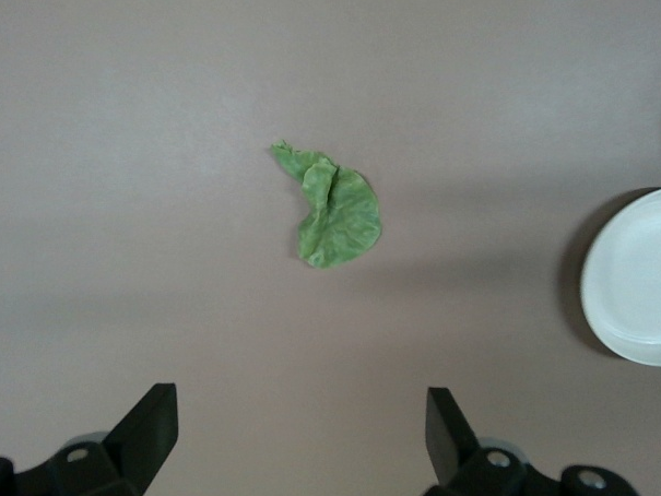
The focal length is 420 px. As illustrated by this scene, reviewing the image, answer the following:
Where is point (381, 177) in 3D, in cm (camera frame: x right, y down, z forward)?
(5.4, -7.4, 44.6)

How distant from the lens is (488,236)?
457mm

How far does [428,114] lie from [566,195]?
0.562ft

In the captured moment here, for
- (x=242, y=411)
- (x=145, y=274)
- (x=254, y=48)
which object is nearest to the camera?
(x=254, y=48)

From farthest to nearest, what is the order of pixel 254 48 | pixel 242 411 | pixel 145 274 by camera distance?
pixel 242 411, pixel 145 274, pixel 254 48

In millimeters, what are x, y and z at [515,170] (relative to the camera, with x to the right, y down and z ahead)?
(194, -81, 443)

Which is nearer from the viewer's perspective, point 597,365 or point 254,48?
point 254,48

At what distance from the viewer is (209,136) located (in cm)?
43.7

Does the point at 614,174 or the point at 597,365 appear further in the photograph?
the point at 597,365

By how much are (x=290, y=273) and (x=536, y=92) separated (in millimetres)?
317

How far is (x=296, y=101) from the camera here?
430mm

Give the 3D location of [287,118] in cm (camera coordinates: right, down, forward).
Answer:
(-4.4, -13.3, 43.3)

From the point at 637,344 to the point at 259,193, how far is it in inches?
17.70

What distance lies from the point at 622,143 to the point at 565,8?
14.8 cm

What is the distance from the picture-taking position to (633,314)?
0.465 m

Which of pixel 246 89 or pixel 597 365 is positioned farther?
pixel 597 365

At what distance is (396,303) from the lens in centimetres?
47.3

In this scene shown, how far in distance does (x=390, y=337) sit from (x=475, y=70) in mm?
296

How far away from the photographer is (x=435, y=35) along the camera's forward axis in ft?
1.368

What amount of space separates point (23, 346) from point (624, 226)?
67.8cm

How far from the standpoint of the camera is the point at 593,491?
0.302 ft

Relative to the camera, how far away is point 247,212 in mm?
453

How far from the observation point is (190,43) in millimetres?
418
